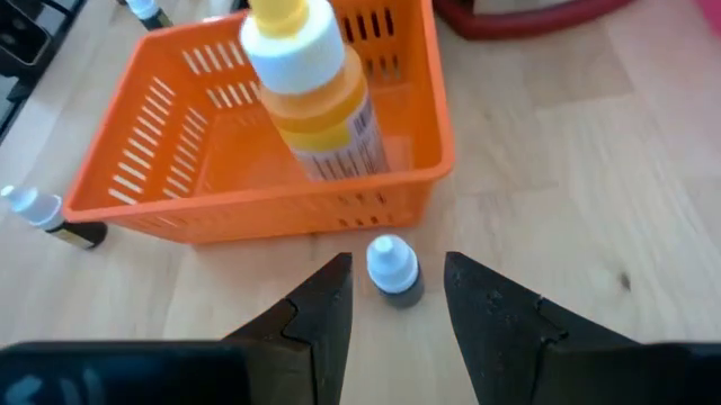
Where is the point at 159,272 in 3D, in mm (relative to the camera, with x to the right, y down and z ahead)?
(-106, 36, 188)

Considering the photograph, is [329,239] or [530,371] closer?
[530,371]

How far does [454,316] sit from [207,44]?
186 mm

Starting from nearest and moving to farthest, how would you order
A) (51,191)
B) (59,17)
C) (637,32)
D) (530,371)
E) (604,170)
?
(530,371), (604,170), (637,32), (51,191), (59,17)

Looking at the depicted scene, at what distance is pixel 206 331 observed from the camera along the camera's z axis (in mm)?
167

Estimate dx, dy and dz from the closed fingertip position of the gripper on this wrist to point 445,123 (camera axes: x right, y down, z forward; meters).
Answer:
(0.017, -0.045, 0.009)

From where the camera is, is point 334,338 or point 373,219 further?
point 373,219

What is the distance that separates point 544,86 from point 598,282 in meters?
0.106

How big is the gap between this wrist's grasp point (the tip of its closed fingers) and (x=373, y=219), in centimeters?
5.1

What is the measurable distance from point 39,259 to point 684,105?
352mm

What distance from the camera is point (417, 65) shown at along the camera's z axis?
0.558 ft

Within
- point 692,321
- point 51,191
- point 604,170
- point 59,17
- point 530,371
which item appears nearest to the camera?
point 530,371

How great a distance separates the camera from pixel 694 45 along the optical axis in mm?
182

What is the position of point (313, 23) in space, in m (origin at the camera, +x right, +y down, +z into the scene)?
(-0.013, -0.048, 0.096)

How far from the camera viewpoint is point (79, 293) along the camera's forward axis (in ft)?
0.635

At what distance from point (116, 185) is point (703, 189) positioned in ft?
0.826

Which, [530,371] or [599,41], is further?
[599,41]

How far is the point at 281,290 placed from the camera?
169mm

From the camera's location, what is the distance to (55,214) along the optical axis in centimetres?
18.2

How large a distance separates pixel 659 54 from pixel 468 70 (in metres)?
0.095

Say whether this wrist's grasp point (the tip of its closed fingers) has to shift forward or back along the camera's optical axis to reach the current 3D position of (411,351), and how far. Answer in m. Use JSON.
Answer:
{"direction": "forward", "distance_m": 0.035}

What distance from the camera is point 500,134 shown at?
0.599 feet

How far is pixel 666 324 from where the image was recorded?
0.128 meters

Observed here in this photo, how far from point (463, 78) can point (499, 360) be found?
0.172 m

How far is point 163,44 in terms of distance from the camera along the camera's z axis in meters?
0.194

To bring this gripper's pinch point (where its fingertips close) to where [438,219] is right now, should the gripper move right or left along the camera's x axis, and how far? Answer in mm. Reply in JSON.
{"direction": "right", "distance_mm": 25}

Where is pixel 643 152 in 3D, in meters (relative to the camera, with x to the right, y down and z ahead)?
(0.127, -0.023, 0.161)
